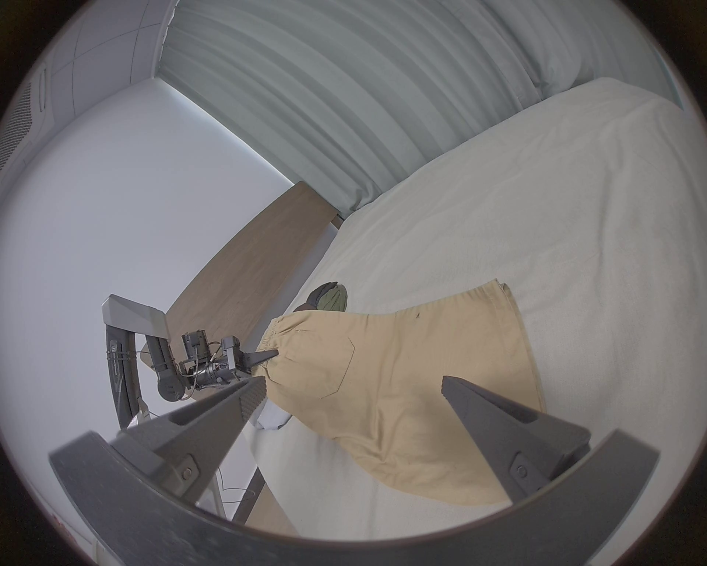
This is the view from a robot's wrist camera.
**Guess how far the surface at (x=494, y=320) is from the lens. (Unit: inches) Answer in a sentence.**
The camera's distance to the surface at (x=494, y=320) comes out to 7.8 inches.

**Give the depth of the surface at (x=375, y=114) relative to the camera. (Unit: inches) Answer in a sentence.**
Measured from the camera, the surface at (x=375, y=114) is 33.0 inches away.

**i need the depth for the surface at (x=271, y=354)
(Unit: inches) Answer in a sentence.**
From the lens, the surface at (x=271, y=354) is about 14.1 inches away.

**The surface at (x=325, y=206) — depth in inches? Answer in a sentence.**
The distance between the lens and the surface at (x=325, y=206) is 54.8 inches.

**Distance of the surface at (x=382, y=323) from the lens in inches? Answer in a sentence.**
Judging by eye, the surface at (x=382, y=323) is 13.1 inches from the camera.

